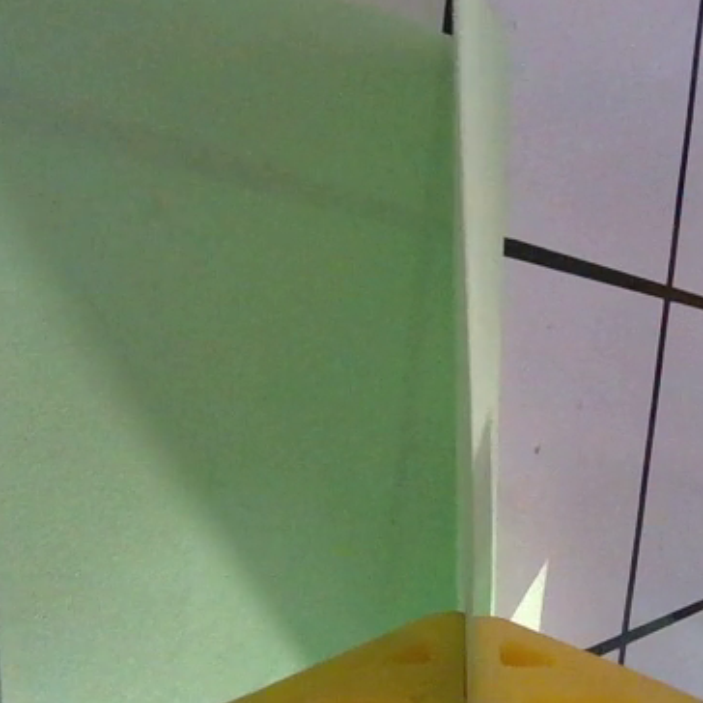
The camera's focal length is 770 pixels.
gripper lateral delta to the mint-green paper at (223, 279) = 3.4cm left.
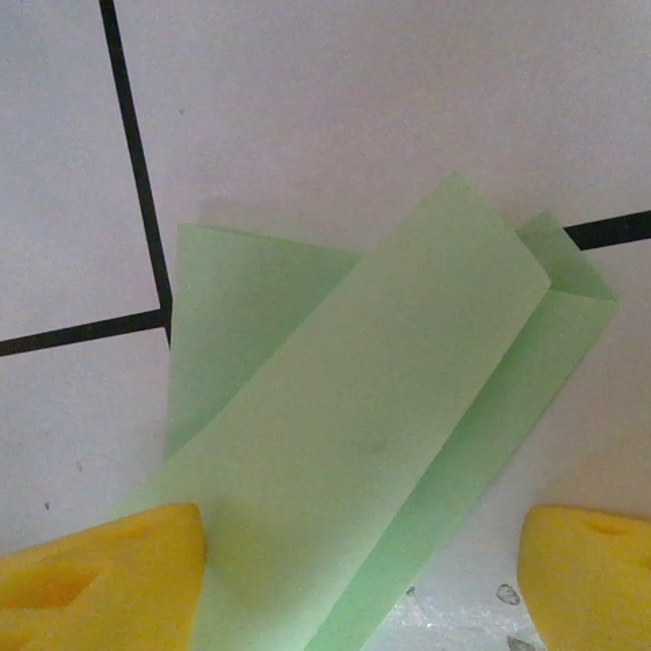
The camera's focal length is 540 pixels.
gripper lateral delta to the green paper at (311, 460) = 1.0cm left.
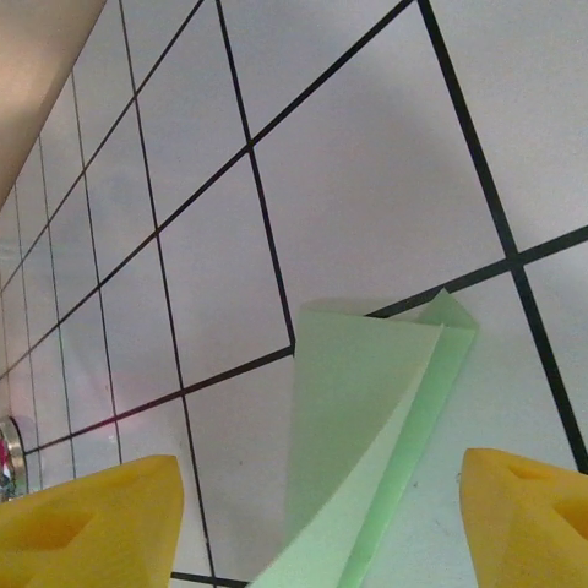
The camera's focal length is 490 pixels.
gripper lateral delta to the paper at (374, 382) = 2.2cm right.
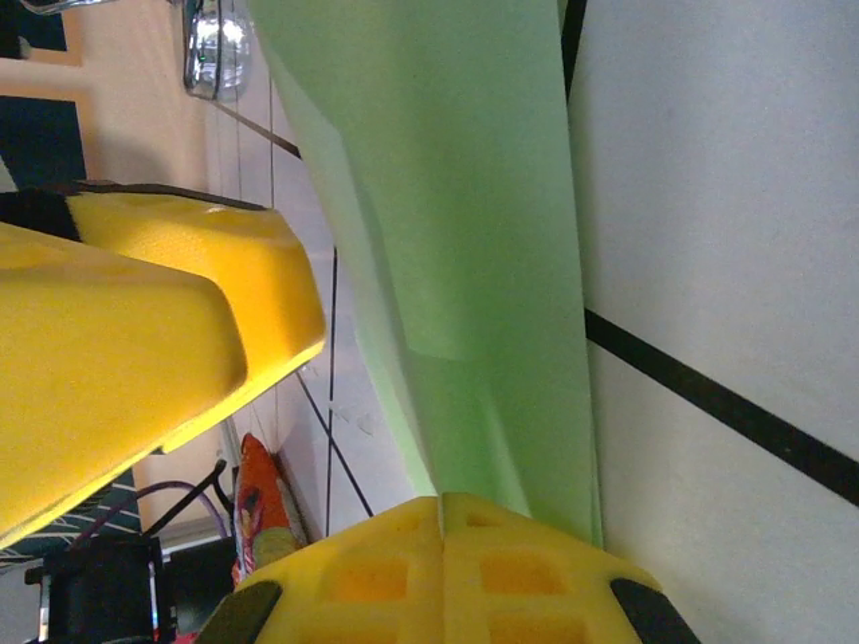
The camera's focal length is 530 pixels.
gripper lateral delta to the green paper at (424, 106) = 0.3cm left.
